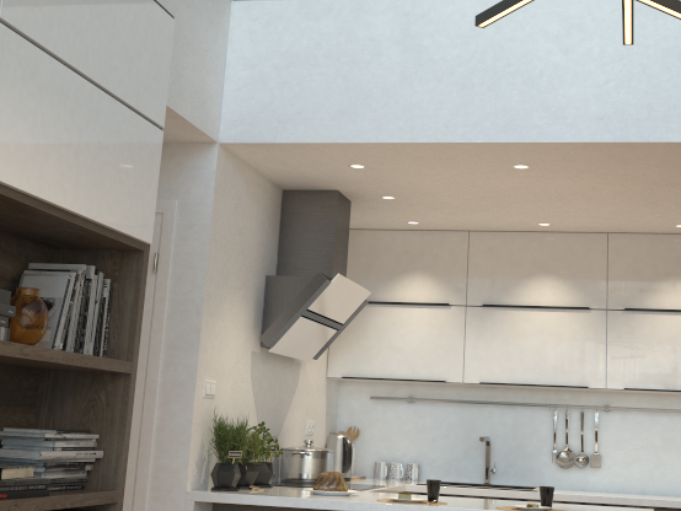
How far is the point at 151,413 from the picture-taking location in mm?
4904

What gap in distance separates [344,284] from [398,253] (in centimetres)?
119

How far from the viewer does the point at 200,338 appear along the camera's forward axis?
4922 mm

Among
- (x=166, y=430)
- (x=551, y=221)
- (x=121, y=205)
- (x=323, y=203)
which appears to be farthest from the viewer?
(x=551, y=221)

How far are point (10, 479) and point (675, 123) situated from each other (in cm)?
300

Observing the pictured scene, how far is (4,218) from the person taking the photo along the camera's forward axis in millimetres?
3138

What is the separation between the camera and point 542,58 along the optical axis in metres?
4.73

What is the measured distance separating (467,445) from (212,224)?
2.70 metres

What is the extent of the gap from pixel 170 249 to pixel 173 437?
83 cm

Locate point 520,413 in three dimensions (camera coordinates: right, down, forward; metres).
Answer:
(1.13, 0.99, 6.86)

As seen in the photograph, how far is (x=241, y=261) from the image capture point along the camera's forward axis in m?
5.39

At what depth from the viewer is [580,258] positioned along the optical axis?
6.60 m

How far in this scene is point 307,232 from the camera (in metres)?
5.89

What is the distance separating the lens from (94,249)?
364 centimetres

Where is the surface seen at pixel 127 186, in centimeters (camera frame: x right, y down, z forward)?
(-66, -22, 342)

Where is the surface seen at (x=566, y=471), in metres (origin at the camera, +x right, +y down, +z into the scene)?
(1.39, 1.33, 6.73)

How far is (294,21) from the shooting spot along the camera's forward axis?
5.06m

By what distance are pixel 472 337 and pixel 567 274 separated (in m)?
0.70

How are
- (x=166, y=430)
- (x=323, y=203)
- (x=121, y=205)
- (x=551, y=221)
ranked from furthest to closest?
(x=551, y=221) → (x=323, y=203) → (x=166, y=430) → (x=121, y=205)

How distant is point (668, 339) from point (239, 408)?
2633 mm

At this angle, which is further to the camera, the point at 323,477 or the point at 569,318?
the point at 569,318

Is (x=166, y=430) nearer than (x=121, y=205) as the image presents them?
No

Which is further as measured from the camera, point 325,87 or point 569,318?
point 569,318
